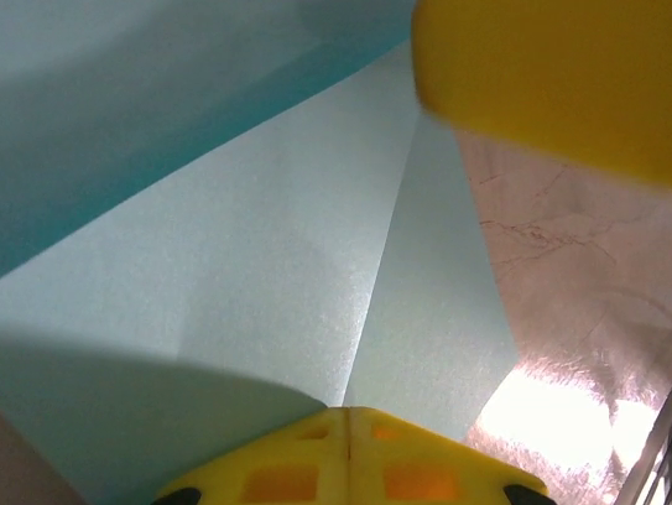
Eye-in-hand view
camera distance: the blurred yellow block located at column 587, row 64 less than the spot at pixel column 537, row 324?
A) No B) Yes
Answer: B) Yes
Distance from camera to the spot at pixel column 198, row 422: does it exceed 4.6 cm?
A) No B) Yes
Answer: B) Yes
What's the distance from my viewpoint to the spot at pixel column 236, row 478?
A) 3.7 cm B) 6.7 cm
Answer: B) 6.7 cm
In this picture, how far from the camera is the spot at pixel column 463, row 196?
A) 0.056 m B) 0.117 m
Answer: B) 0.117 m
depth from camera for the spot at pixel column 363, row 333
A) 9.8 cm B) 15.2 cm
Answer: A) 9.8 cm
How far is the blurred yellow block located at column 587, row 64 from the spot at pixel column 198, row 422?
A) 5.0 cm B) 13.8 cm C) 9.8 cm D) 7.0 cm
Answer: D) 7.0 cm
